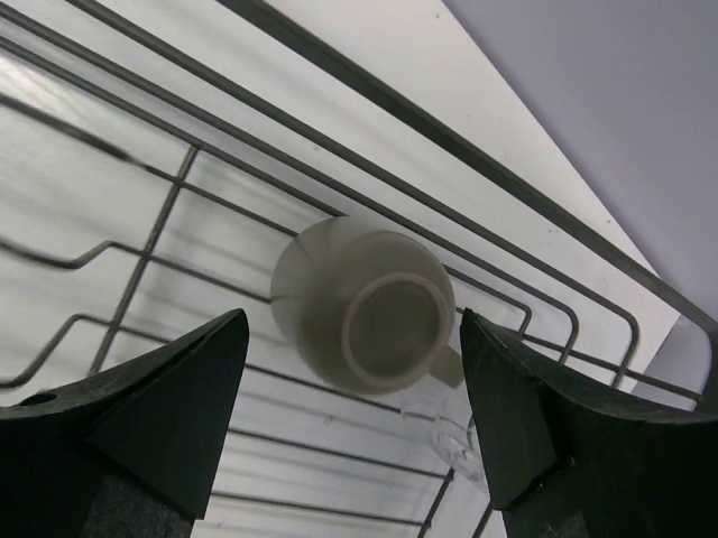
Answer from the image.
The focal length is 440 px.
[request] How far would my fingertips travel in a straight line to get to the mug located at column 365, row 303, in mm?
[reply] Around 10 mm.
